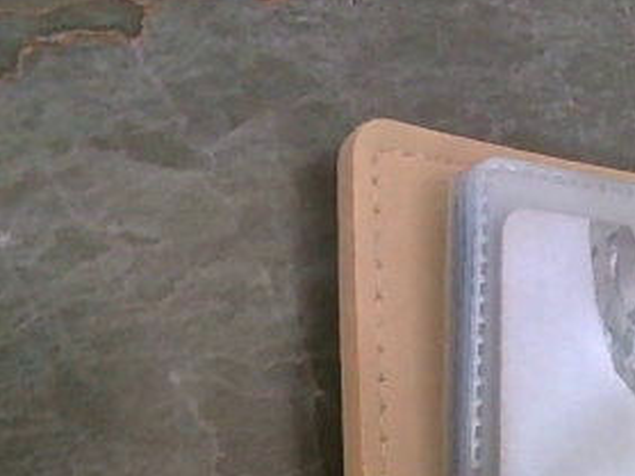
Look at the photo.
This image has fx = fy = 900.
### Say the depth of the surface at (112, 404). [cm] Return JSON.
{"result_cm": 9.0}

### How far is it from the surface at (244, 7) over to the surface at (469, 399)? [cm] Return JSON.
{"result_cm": 4.9}

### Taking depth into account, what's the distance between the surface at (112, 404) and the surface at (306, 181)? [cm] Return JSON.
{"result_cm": 3.1}

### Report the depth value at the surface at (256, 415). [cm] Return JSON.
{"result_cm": 9.5}

